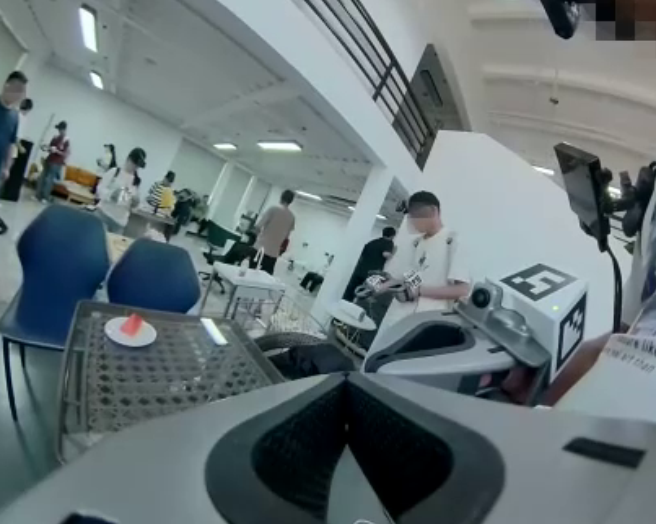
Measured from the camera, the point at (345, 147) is 351 cm away.
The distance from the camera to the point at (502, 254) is 287 cm.
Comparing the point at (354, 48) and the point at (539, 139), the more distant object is the point at (539, 139).
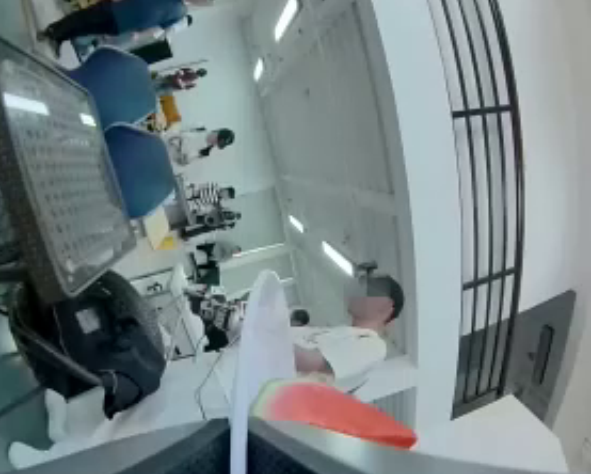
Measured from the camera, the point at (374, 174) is 338 cm away.
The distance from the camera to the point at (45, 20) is 227 cm.
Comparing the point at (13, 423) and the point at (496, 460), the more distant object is the point at (496, 460).
